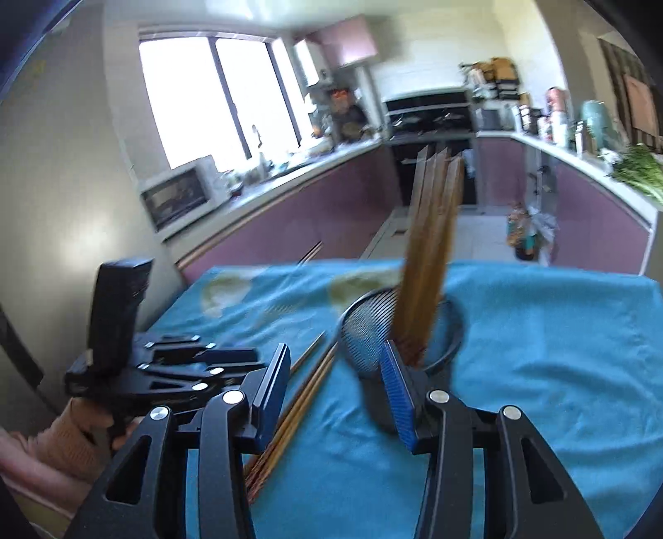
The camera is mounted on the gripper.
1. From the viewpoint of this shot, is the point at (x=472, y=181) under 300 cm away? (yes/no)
yes
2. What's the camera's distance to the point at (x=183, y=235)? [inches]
approximately 31.0 in
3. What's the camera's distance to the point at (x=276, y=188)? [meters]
approximately 1.029 m
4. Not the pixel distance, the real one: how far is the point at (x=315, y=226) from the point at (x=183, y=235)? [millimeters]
approximately 695 mm
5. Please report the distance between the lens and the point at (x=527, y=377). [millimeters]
approximately 179 mm
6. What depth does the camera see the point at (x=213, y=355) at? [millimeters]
approximately 218 mm
